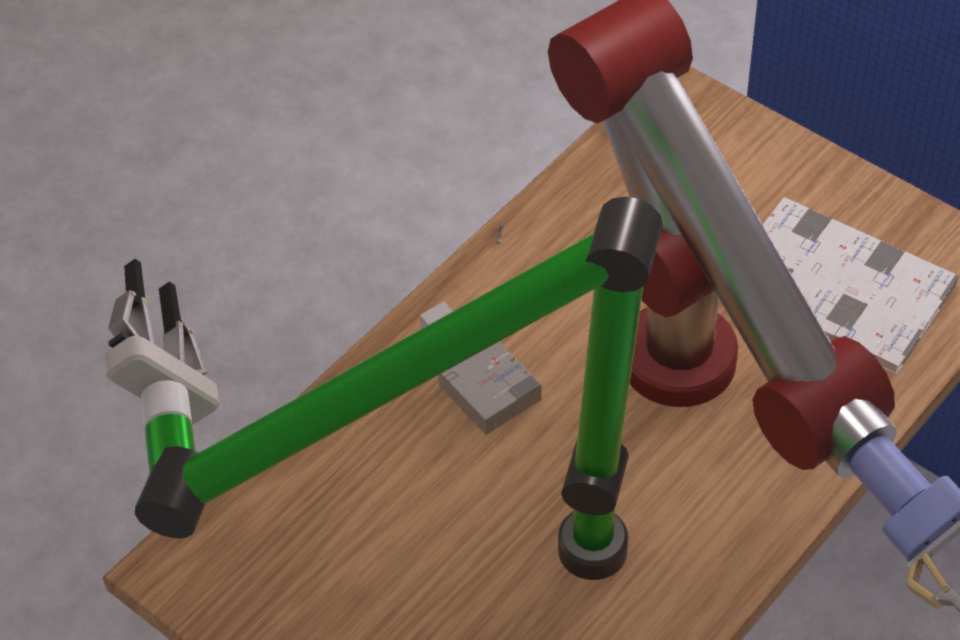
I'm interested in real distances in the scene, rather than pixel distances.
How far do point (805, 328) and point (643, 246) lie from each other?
15.58 inches

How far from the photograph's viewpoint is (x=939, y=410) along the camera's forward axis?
295.6 cm

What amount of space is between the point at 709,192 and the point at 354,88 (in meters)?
1.777

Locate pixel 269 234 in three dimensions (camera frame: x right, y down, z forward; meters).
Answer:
(-0.362, -0.147, 3.412)

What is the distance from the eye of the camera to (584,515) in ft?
6.393

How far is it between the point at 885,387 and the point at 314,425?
631 mm

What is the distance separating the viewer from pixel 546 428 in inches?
84.02

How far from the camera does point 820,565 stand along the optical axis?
2.972 meters

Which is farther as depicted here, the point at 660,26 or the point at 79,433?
the point at 79,433

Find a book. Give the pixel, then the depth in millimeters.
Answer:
(859, 282), 2227 millimeters

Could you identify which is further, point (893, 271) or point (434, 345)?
point (893, 271)

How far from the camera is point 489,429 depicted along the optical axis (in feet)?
6.977

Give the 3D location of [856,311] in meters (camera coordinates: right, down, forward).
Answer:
(0.418, -0.009, 2.201)

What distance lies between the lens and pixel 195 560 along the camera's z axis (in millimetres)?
2043

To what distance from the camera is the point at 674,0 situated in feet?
12.302

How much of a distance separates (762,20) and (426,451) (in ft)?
2.909

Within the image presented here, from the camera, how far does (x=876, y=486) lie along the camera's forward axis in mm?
1937

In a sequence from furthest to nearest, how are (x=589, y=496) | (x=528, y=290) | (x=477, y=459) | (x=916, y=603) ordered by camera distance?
(x=916, y=603) → (x=477, y=459) → (x=589, y=496) → (x=528, y=290)
